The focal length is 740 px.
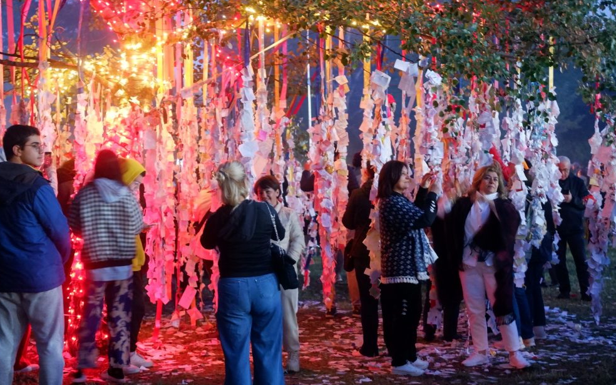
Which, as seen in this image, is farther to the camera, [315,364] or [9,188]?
[315,364]

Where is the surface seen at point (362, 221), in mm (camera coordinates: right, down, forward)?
(450, 239, 6142)

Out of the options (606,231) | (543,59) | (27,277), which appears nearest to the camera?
(27,277)

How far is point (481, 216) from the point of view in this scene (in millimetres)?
5515

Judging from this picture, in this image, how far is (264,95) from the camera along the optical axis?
21.9ft

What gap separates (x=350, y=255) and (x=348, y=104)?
1218 inches

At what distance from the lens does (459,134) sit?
21.0 ft

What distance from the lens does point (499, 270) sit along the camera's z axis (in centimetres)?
544

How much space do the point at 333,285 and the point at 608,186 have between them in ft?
9.96

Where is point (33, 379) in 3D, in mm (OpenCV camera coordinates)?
(-1983, 1347, 5308)

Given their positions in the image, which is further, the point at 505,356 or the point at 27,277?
the point at 505,356

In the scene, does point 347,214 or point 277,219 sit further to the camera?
point 347,214

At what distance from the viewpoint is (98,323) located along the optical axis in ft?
16.3

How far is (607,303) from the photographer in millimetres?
8655

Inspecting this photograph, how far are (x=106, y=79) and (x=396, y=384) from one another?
215 inches

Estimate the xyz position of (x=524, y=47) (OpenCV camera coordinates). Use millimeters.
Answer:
(1754, -1173, 6017)

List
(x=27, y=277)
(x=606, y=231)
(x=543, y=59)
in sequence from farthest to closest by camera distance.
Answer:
(x=606, y=231)
(x=543, y=59)
(x=27, y=277)

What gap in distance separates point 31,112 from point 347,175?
3385 mm

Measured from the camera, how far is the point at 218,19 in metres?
7.20

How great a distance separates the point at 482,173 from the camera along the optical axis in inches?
220

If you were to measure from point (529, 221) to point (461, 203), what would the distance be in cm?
103

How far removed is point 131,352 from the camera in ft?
18.6

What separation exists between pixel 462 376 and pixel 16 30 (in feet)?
75.5
